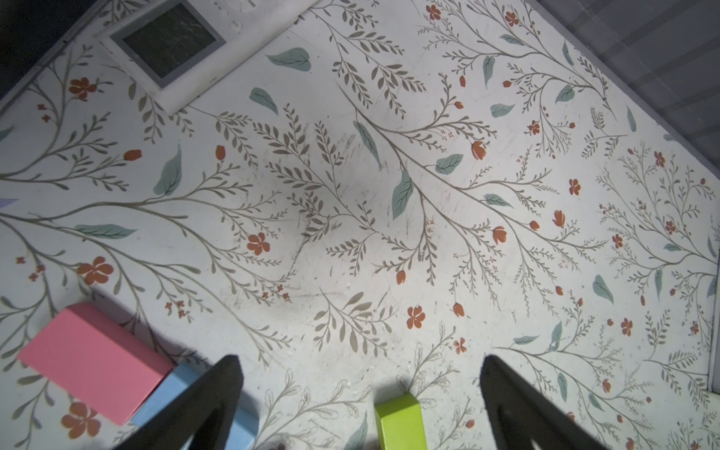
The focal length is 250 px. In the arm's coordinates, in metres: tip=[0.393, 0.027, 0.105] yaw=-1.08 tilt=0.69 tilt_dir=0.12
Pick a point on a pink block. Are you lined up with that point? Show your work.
Pink block: at (83, 350)
Where the gripper would land if it went straight down: (324, 321)
Error right in the image ~ -0.128 m
Error up in the image ~ -0.004 m
Image right, in the arm's axes = (cos(yaw), sin(yaw)) = (cos(-1.08), sin(-1.08)) = (0.471, -0.882)
Image up, in the arm's axes = (-sin(yaw), cos(yaw)) = (0.882, 0.471)
Move = error right * image right + error up * image up = -0.128 * (0.471, -0.882) + (-0.004) * (0.882, 0.471) = (-0.064, 0.111) m
Target = tip + move = (0.393, 0.027) + (-0.064, 0.111) = (0.329, 0.138) m
Length of the move = sqrt((-0.064)**2 + 0.111**2) = 0.128 m
Lined up (within 0.02 m)? 0.128 >= 0.02, so no
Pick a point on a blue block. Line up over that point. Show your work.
Blue block: at (243, 430)
Where the gripper would land if it went straight down: (324, 321)
Error right in the image ~ -0.048 m
Error up in the image ~ -0.051 m
Image right, in the arm's axes = (cos(yaw), sin(yaw)) = (cos(-1.08), sin(-1.08)) = (0.471, -0.882)
Image up, in the arm's axes = (-sin(yaw), cos(yaw)) = (0.882, 0.471)
Move = error right * image right + error up * image up = -0.048 * (0.471, -0.882) + (-0.051) * (0.882, 0.471) = (-0.068, 0.018) m
Target = tip + move = (0.393, 0.027) + (-0.068, 0.018) = (0.325, 0.045) m
Length of the move = sqrt((-0.068)**2 + 0.018**2) = 0.070 m
Lined up before moving (within 0.02 m)? 0.070 >= 0.02, so no
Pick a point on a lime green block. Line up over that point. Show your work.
Lime green block: at (398, 414)
Where the gripper would land if it went straight down: (324, 321)
Error right in the image ~ 0.049 m
Error up in the image ~ -0.058 m
Image right, in the arm's axes = (cos(yaw), sin(yaw)) = (cos(-1.08), sin(-1.08)) = (0.471, -0.882)
Image up, in the arm's axes = (-sin(yaw), cos(yaw)) = (0.882, 0.471)
Move = error right * image right + error up * image up = 0.049 * (0.471, -0.882) + (-0.058) * (0.882, 0.471) = (-0.028, -0.071) m
Target = tip + move = (0.393, 0.027) + (-0.028, -0.071) = (0.365, -0.044) m
Length of the move = sqrt((-0.028)**2 + (-0.071)**2) = 0.076 m
Lined up before moving (within 0.02 m)? 0.076 >= 0.02, so no
